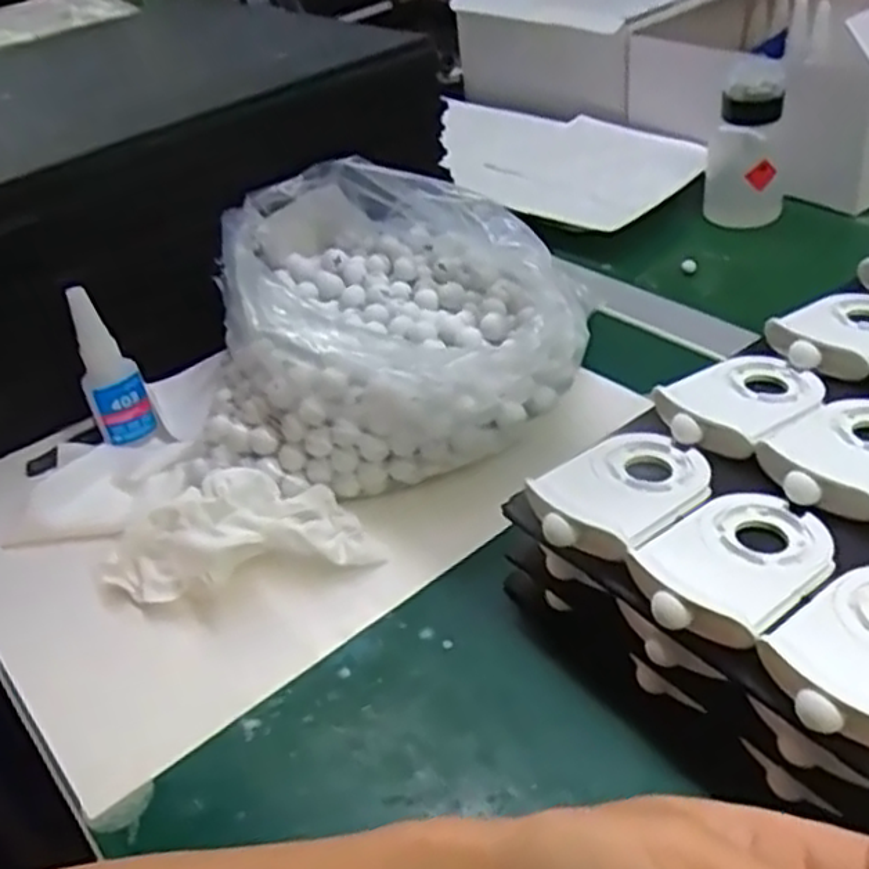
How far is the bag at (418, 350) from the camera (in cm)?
54.4
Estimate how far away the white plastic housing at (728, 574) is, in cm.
35.4
